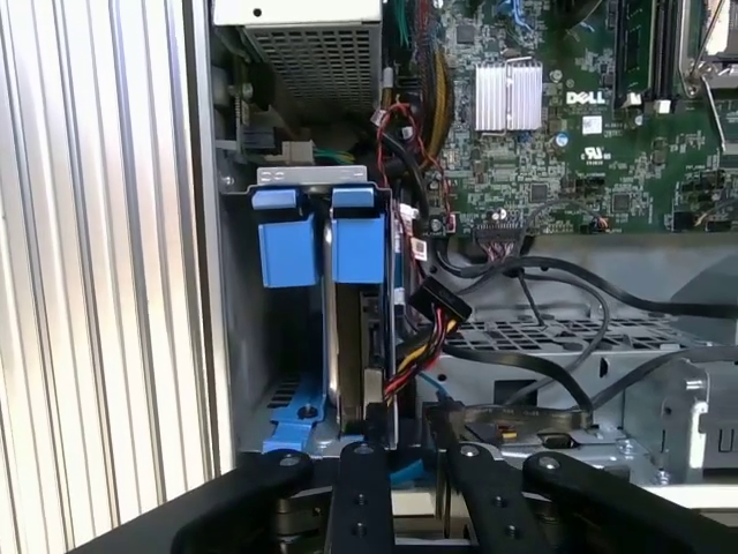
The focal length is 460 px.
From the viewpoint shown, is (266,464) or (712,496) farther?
(712,496)

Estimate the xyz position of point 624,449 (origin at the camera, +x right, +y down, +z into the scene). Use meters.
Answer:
(0.132, 0.086, 0.233)

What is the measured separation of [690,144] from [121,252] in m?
0.416

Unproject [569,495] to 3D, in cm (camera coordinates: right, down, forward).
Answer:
(4.1, 4.4, 9.3)

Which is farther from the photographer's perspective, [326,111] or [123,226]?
[123,226]

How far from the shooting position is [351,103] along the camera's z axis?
27.8cm

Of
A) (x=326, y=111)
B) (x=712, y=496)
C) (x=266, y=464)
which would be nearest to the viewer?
(x=266, y=464)

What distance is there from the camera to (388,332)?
0.651 feet

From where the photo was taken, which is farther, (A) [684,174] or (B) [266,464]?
(A) [684,174]

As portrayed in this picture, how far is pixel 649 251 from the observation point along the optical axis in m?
0.337

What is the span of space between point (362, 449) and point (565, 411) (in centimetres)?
9.2

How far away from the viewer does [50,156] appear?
330 millimetres

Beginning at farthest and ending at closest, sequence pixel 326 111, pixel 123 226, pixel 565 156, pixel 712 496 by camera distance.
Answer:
pixel 123 226, pixel 565 156, pixel 326 111, pixel 712 496

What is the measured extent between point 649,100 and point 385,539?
1.074ft

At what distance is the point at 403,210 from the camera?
0.875 feet

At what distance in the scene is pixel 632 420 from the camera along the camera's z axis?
246 millimetres

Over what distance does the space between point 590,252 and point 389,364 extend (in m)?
0.216

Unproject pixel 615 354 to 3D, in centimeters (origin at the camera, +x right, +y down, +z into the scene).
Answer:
(13.6, 3.9, 25.0)

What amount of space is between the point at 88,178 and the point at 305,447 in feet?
0.879

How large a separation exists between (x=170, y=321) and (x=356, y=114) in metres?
0.204

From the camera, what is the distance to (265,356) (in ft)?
0.844

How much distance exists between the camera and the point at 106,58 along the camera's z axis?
32.3cm

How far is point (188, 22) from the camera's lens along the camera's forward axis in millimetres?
163
